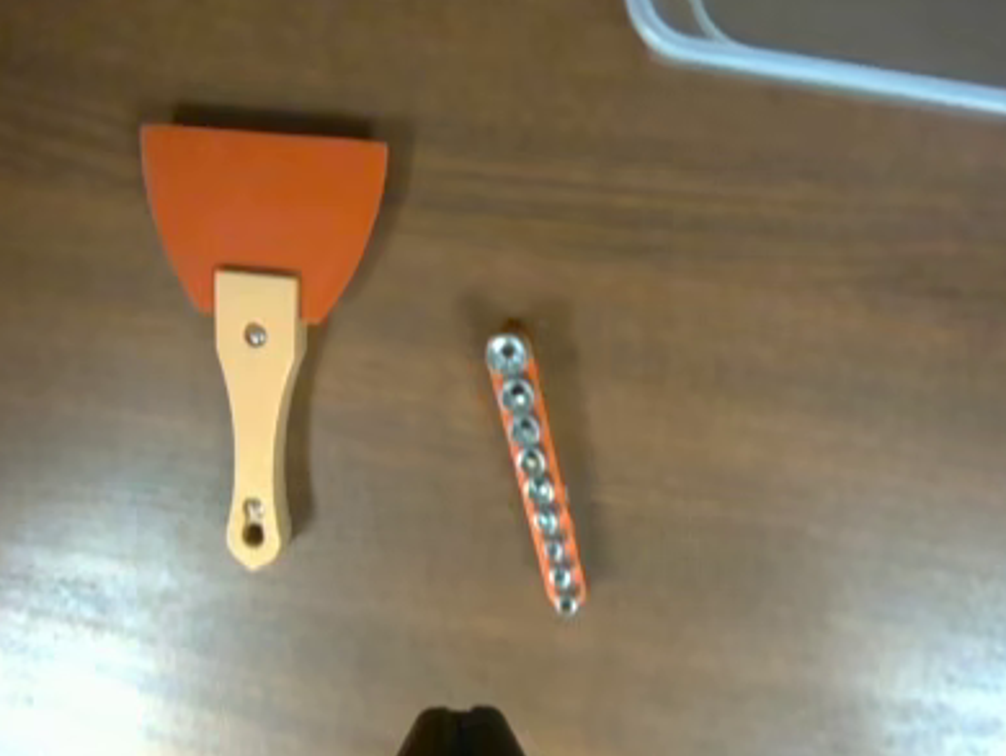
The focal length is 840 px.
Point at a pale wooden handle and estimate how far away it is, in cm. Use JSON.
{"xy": [256, 298], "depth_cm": 33.3}
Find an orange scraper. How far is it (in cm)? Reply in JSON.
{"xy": [264, 197], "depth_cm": 32.4}
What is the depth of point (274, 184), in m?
0.322
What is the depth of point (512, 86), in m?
0.312
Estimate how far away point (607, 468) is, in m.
0.349
